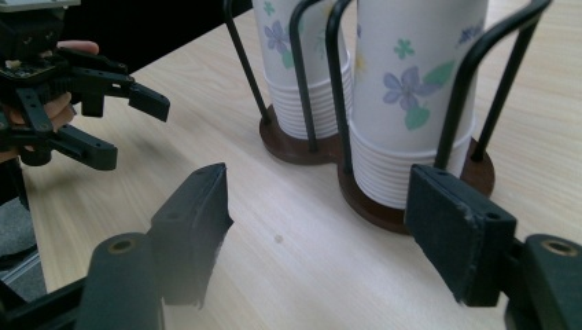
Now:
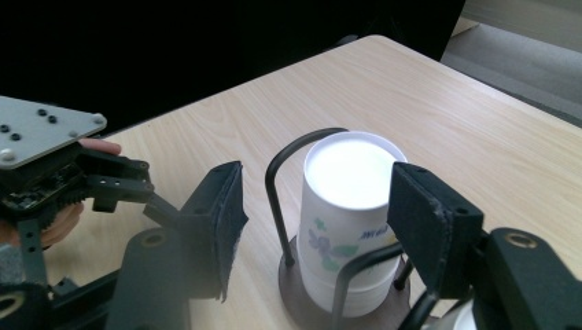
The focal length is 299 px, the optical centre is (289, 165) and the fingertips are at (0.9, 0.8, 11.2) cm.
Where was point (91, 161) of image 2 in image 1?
[72, 56]
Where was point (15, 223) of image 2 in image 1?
[15, 90]
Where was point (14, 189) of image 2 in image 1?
[8, 55]
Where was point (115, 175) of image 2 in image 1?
[98, 68]
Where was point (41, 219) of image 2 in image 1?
[38, 91]
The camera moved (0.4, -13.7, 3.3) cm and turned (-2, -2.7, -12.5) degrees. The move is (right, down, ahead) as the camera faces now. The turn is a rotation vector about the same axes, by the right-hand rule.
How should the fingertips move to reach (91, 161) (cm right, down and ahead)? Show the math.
Same point in image 1: (72, 56)
Lens distortion: small
With the camera's turn undone = (72, 56) rotated by (2, 2.7, 12.5) degrees = (119, 5)
Shift in y = 5 - 161 = -156 px
Pixels from centre = 5 - 165 = -160 px
Depth = (focal length * move down - pixels from centre * move ahead) / shift = (299 * (-13.7) - (-160) * 3.3) / (-156) = (-4096.3 - (-528)) / (-156) = -3568.3 / (-156) = 22.9 cm
Right of the camera ≈ -15.4 cm
Down from the camera ≈ -0.3 cm
Offset = (right, down, depth) - fingertips = (-15.4, -0.3, 22.9) - (0.9, 0.8, 11.2) = (-16.3, -1.1, 11.7) cm
Between the fingers? no
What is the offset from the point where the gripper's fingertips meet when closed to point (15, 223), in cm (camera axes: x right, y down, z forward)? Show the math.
Same point in image 1: (15, 90)
Lens distortion: small
With the camera's turn undone = (15, 90) rotated by (2, 2.7, 12.5) degrees = (59, 27)
Shift in y = 27 - 223 = -196 px
Pixels from centre = 27 - 165 = -138 px
Depth = (focal length * move down - pixels from centre * move ahead) / shift = (299 * (-13.7) - (-138) * 3.3) / (-196) = (-4096.3 - (-455.4)) / (-196) = -3640.9 / (-196) = 18.6 cm
Right of the camera ≈ -17.2 cm
Down from the camera ≈ 3.6 cm
Offset = (right, down, depth) - fingertips = (-17.2, 3.6, 18.6) - (0.9, 0.8, 11.2) = (-18.1, 2.8, 7.4) cm
Between the fingers? no
